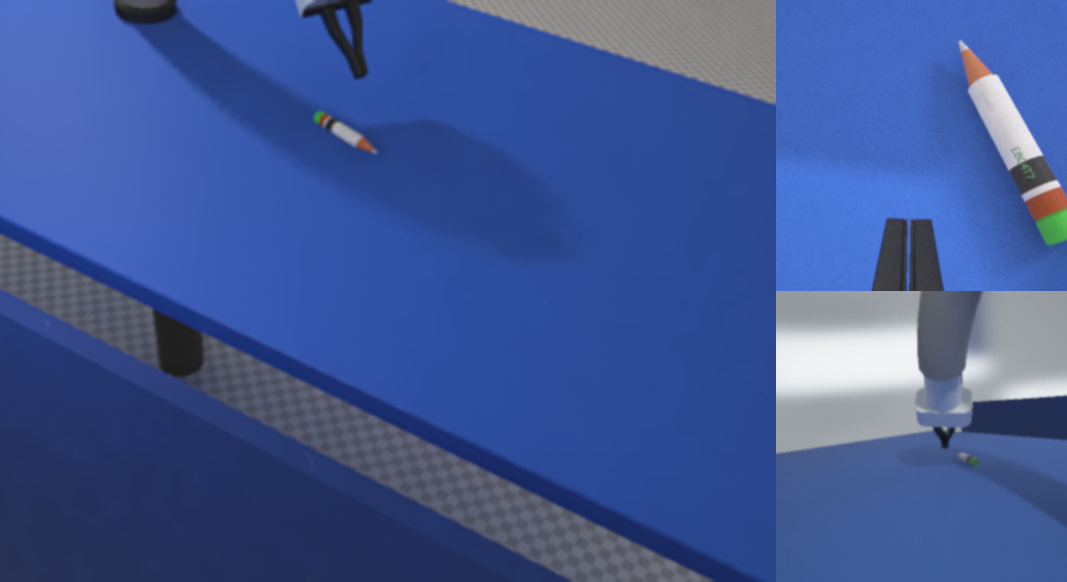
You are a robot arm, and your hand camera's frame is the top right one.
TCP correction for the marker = 1.9 inches right, 0.2 inches up.
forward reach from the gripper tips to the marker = 2.0 inches.
